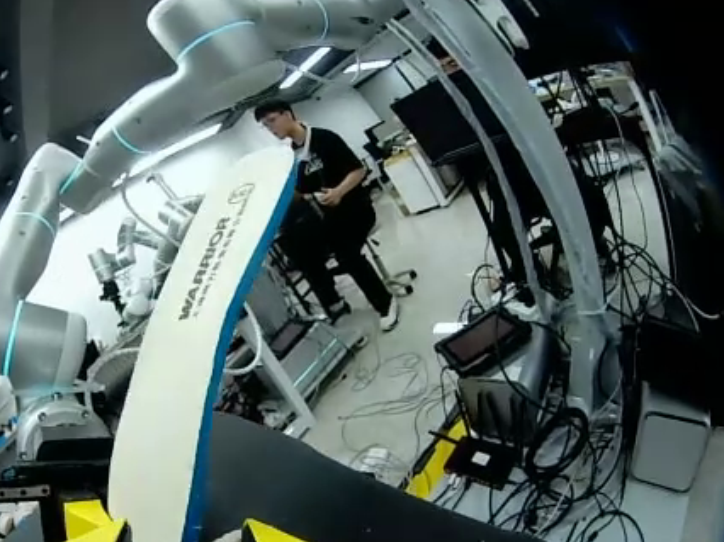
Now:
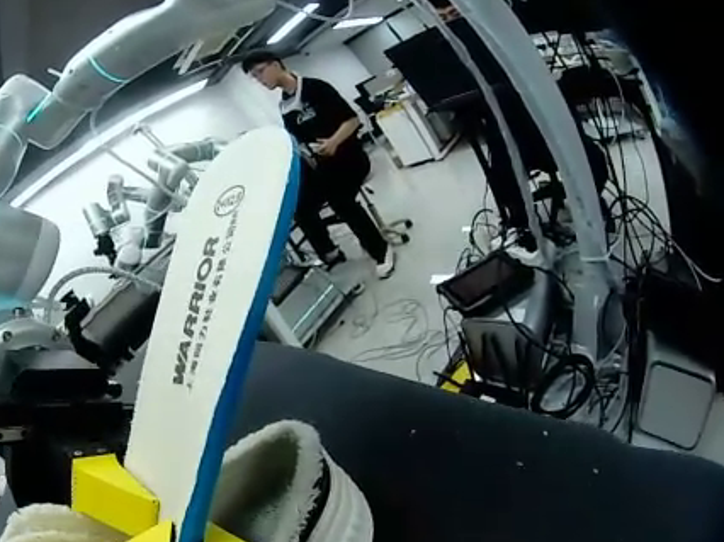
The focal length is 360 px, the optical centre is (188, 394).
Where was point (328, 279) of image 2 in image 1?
[332, 333]
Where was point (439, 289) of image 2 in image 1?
[437, 348]
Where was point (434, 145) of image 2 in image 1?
[439, 191]
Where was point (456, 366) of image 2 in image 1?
[453, 422]
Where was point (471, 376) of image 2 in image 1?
[467, 433]
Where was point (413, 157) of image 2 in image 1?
[419, 204]
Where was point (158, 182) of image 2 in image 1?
[168, 235]
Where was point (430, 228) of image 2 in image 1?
[434, 278]
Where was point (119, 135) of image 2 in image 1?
[133, 177]
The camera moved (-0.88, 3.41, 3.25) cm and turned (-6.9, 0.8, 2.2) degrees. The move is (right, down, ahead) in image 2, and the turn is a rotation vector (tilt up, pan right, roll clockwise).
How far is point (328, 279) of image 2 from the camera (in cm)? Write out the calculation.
Match in image 1: (332, 333)
Lens distortion: too large to triangulate
Depth ≈ 166.3 cm
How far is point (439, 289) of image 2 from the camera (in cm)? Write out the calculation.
Match in image 1: (437, 348)
Lens distortion: too large to triangulate
Depth ≈ 77.8 cm
